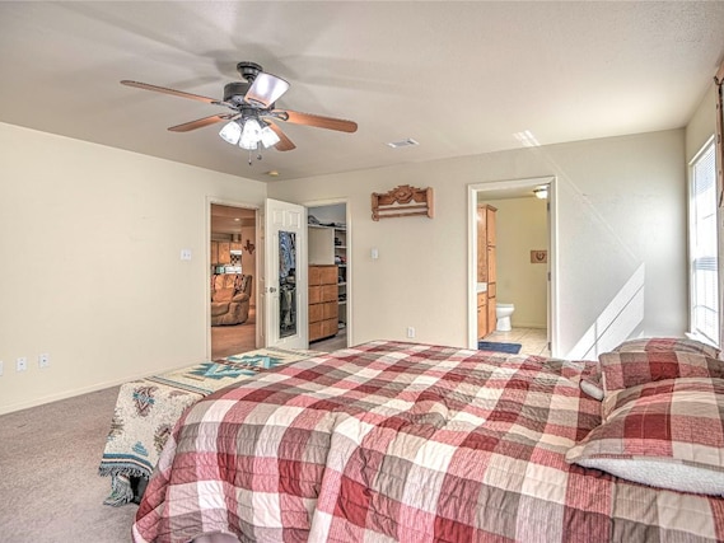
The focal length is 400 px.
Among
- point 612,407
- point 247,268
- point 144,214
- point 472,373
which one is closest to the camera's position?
point 612,407

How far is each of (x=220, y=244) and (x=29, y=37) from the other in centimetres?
906

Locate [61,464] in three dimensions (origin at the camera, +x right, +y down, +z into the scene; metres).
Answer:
(-1.83, 1.18, 2.56)

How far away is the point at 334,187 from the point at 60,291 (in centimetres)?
314

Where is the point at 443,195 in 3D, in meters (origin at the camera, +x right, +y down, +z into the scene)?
(0.94, -0.88, 4.60)

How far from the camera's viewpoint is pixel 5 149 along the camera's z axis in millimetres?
3537

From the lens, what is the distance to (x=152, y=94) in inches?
114

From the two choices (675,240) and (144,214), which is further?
(144,214)

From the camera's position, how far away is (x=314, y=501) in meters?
1.27

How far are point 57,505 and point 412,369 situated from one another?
1.93 m

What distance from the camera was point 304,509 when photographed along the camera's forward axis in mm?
1283

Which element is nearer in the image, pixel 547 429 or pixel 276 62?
pixel 547 429

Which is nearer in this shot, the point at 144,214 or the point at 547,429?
the point at 547,429

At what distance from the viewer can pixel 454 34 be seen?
2.09 meters

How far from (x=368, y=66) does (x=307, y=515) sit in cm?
233

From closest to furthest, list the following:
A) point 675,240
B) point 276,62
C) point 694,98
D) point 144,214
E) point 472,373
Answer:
point 472,373
point 276,62
point 694,98
point 675,240
point 144,214

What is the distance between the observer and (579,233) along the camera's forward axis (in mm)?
3897

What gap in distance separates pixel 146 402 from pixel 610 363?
6.96 feet

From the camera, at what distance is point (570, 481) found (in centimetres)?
99

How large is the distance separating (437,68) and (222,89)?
1.46 meters

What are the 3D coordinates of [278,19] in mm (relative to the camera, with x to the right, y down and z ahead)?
(-403, -1219, 1974)

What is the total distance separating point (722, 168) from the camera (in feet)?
7.51

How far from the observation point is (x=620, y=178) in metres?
3.72
